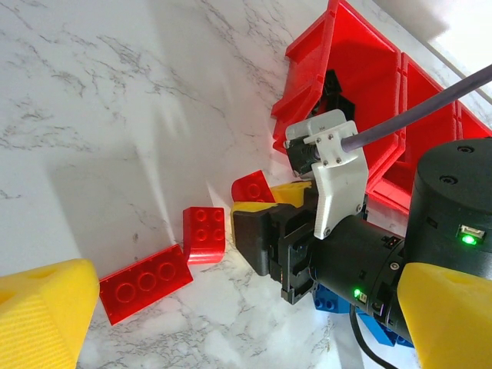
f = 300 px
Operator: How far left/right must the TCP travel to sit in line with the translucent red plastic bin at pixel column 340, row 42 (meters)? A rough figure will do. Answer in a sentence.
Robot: The TCP must translate sideways to align with the translucent red plastic bin at pixel column 340, row 42, by 0.11 meters right.
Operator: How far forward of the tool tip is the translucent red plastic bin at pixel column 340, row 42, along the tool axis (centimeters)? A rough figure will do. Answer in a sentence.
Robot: Along the gripper's pointing direction, the translucent red plastic bin at pixel column 340, row 42 lies ahead of the fingertips by 34 centimeters.
